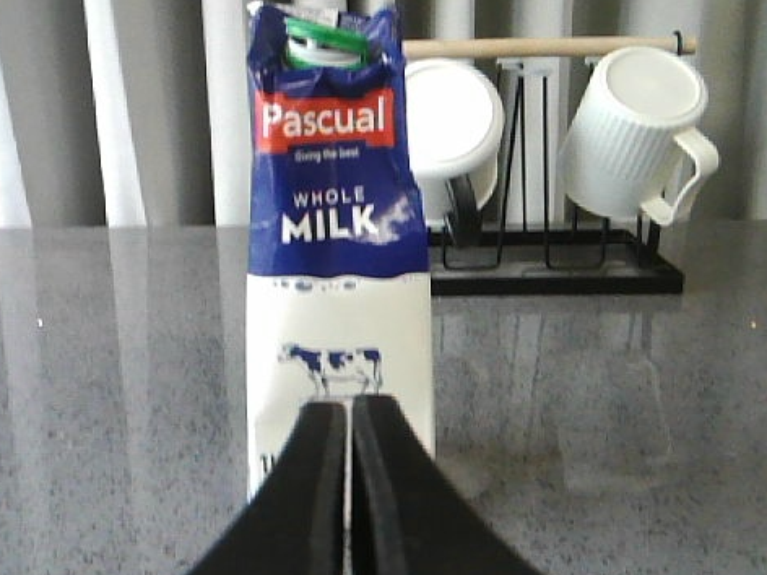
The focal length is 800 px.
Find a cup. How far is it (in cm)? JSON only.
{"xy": [631, 134], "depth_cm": 52.1}
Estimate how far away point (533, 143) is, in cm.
68.8
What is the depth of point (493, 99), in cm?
51.5
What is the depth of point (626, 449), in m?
0.380
